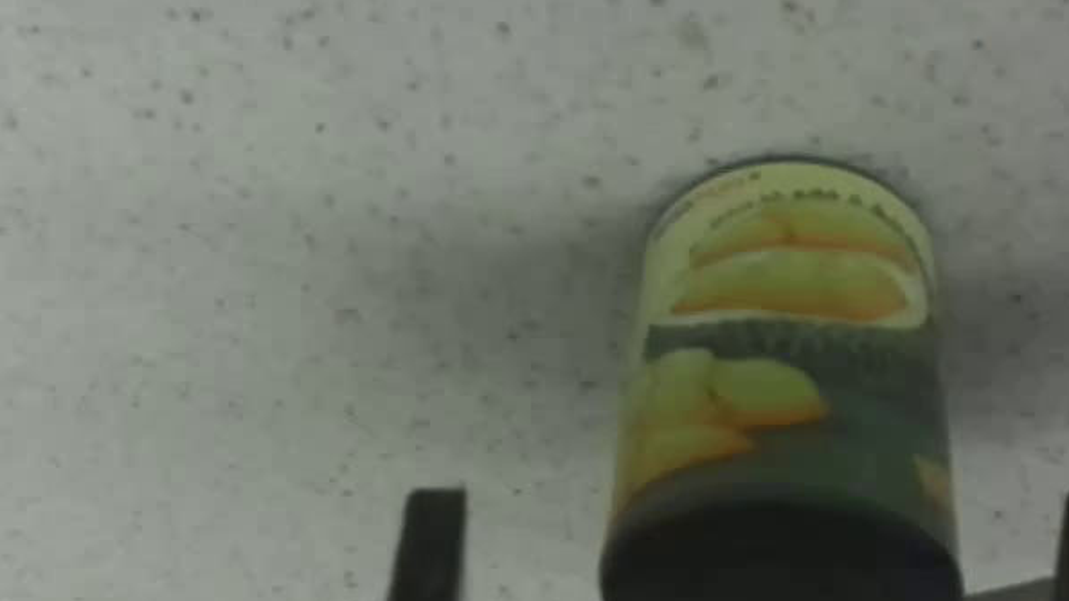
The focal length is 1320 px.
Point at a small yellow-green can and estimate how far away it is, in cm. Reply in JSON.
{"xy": [778, 573], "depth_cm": 15.1}
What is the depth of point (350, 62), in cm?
18.4
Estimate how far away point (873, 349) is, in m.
0.158
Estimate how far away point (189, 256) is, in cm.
21.8
